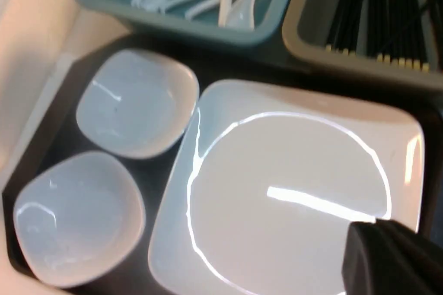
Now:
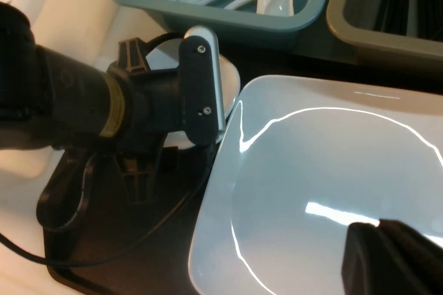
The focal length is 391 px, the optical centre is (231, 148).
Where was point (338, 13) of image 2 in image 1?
[293, 29]
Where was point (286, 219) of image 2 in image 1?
[241, 216]
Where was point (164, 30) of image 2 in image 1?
[127, 30]
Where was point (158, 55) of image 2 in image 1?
[122, 57]
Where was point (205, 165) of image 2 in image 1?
[166, 164]
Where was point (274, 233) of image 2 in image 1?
[230, 229]
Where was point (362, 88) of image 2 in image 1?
[313, 96]
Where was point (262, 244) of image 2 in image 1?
[218, 239]
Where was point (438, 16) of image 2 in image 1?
[384, 30]
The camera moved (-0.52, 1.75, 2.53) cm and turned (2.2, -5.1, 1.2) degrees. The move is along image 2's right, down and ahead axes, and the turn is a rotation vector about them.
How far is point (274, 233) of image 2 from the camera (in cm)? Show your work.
Match in image 1: (230, 229)
Lens distortion: small
Without the rotation = (230, 229) rotated by (-2.2, 5.1, -1.2) degrees = (267, 245)
Disparity in y = 245 − 233 = 12 px
Pixels from centre = 245 − 148 = 97 px
Depth = (focal length × move down − pixels from centre × move ahead) ÷ disparity = (391 × 1.75 − 97 × 2.53) ÷ 12 = (684.25 − 245.41) ÷ 12 = 438.84 ÷ 12 = 36.6 cm
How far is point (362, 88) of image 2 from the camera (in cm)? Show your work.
Match in image 1: (313, 96)
Lens distortion: small
Without the rotation = (313, 96) rotated by (-2.2, 5.1, -1.2) degrees = (349, 108)
Disparity in y = 108 − 88 = 20 px
Pixels from centre = 108 − 148 = -40 px
Depth = (focal length × move down − pixels from centre × move ahead) ÷ disparity = (391 × 1.75 − (-40) × 2.53) ÷ 20 = (684.25 − (-101.2)) ÷ 20 = 785.45 ÷ 20 = 39.3 cm
